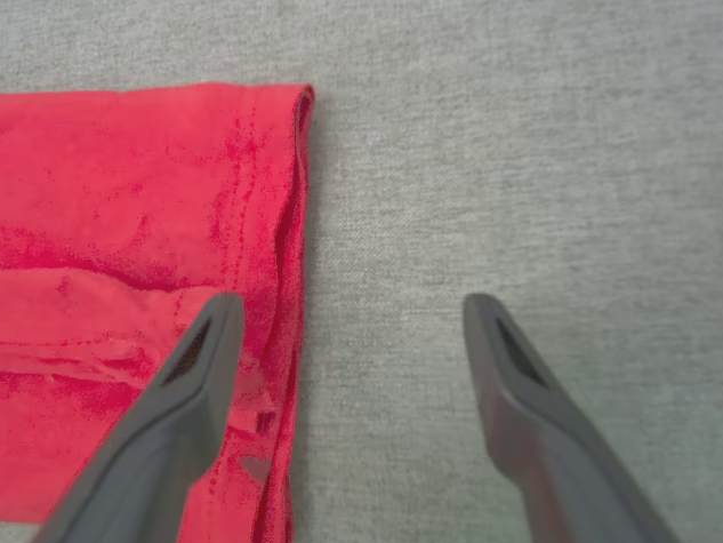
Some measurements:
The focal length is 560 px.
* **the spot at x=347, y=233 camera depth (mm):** 150
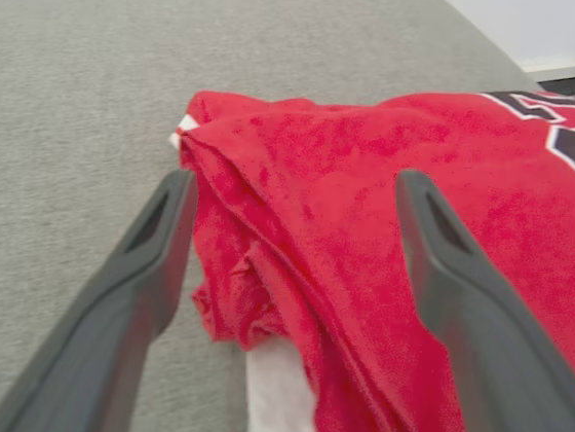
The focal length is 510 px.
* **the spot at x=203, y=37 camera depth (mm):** 298
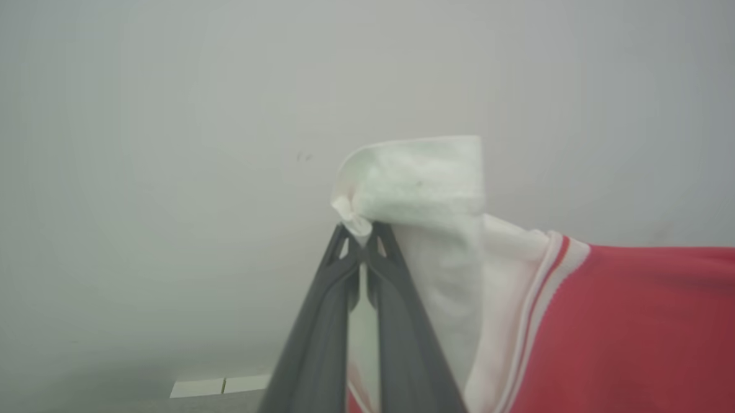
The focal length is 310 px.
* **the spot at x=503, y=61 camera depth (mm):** 390
